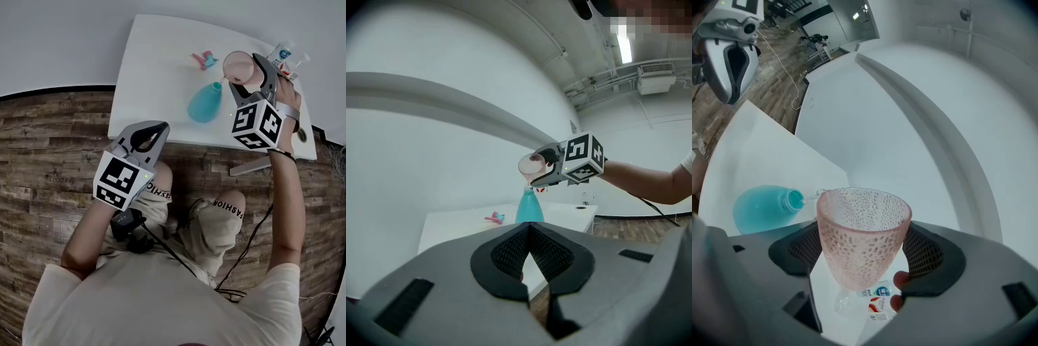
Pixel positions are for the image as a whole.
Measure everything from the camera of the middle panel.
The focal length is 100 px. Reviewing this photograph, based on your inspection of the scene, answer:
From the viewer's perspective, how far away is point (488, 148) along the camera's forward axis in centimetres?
77.7

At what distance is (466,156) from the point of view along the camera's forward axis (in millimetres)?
667

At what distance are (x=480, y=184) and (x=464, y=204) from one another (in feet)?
0.593

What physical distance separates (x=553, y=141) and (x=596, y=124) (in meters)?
1.923

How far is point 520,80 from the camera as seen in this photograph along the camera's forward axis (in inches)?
34.76

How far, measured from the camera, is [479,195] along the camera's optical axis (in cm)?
70.3

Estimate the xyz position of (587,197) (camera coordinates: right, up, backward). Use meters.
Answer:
(1.564, -0.573, -2.001)

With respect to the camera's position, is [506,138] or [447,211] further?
[506,138]

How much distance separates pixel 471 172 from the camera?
680mm

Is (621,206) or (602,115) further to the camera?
(602,115)

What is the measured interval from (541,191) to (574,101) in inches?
111.99

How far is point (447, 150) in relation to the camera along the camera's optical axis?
1.913ft

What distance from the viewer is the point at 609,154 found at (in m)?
1.834

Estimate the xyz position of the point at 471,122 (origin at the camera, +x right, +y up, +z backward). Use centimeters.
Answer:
(-36.4, 37.8, -69.7)

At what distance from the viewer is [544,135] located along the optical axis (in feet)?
3.697

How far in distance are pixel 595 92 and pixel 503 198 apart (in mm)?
3074

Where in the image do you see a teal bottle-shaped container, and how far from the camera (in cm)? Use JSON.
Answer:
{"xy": [529, 208], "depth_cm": 22.4}

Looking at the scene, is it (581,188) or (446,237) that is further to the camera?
(581,188)
